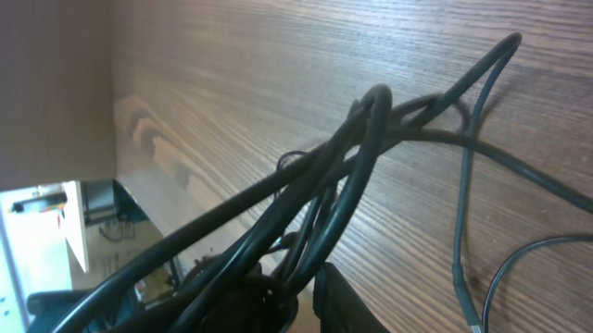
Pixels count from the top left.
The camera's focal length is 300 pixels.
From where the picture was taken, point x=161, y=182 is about 53.3 cm away.
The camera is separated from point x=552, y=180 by 16.4 cm.
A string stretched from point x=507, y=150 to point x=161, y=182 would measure 50.9 cm.
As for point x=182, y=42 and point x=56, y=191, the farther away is point x=56, y=191.
